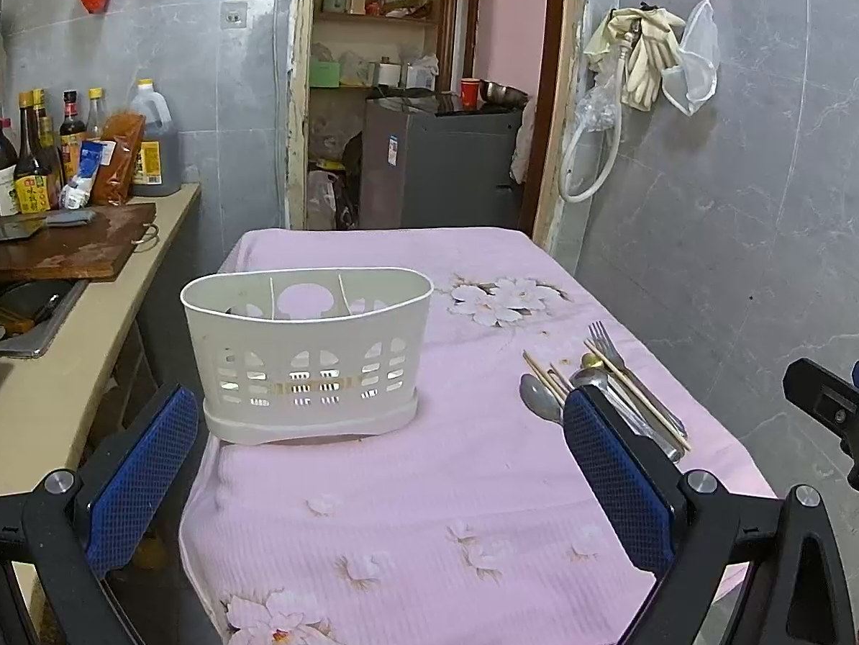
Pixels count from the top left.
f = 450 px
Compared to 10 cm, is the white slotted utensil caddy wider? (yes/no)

yes

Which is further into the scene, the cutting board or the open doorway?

open doorway

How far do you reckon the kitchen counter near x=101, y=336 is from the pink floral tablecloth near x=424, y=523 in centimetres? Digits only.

38.7

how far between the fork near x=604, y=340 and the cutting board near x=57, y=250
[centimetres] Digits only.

76.6

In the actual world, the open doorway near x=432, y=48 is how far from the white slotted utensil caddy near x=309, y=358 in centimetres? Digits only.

223.6

